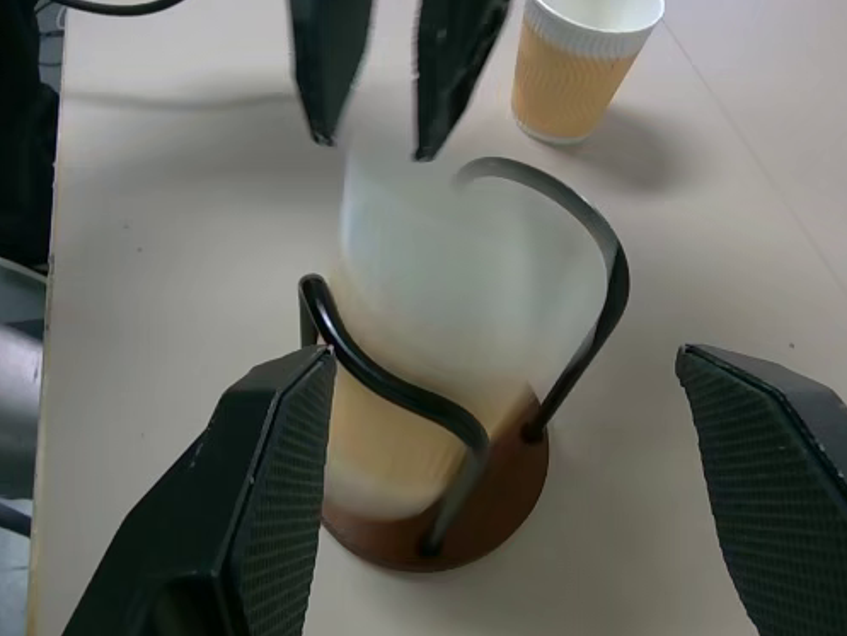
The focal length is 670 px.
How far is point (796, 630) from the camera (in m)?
0.071
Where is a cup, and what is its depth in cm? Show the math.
Position in the image: (595, 5)
Edge pixels: (525, 16), (624, 76)
Apparent size = √((624 - 525)² + (76 - 16)²) = 116 px
Physical size ≈ 6.1 cm
Depth = focal length · physical size / apparent size = 670 · 6.1 / 116 = 35.2 cm
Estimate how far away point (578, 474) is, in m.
0.270
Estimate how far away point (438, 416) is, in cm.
15.1
